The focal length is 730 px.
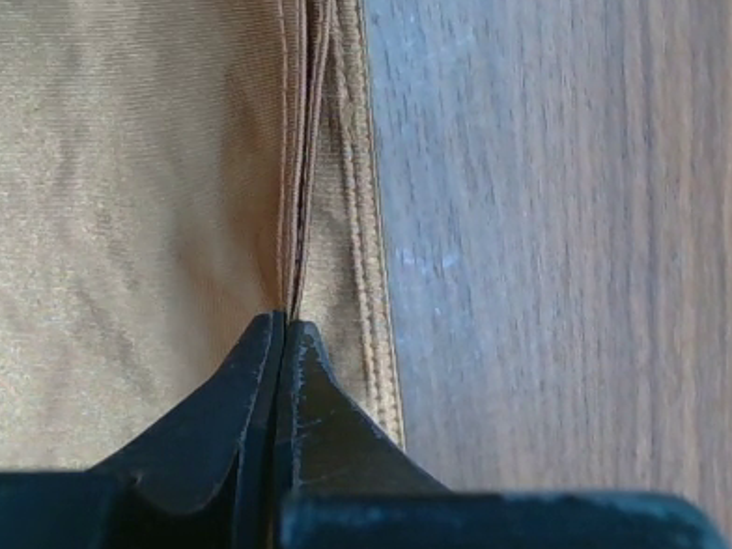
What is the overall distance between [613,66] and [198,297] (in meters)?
0.119

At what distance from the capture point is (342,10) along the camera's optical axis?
164mm

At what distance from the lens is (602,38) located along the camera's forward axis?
181 mm

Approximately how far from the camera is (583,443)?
0.717 feet

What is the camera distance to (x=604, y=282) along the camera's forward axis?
0.666ft

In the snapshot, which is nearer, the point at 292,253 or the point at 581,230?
the point at 292,253

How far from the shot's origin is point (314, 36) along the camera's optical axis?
161 millimetres

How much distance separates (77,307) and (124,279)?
13mm

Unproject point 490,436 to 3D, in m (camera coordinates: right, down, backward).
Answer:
(0.035, 0.045, -0.211)

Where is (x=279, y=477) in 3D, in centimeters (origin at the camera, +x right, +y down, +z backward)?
(-0.9, 2.0, -7.5)

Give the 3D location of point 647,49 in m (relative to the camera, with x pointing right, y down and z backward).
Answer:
(0.071, -0.057, -0.184)

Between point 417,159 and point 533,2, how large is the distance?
0.155ft

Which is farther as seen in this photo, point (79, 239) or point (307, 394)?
point (79, 239)

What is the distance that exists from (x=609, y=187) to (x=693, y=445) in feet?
0.286

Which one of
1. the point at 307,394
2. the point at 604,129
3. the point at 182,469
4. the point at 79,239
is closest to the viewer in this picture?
the point at 182,469

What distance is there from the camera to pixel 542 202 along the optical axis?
0.629 feet

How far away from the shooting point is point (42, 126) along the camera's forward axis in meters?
0.158

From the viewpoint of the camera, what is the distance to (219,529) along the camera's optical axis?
54mm

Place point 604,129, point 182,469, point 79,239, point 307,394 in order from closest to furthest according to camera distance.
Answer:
point 182,469 → point 307,394 → point 79,239 → point 604,129

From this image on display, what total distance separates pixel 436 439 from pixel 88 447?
93 mm

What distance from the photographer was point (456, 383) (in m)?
0.204

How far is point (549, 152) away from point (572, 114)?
0.011m

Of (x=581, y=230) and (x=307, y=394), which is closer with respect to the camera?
(x=307, y=394)
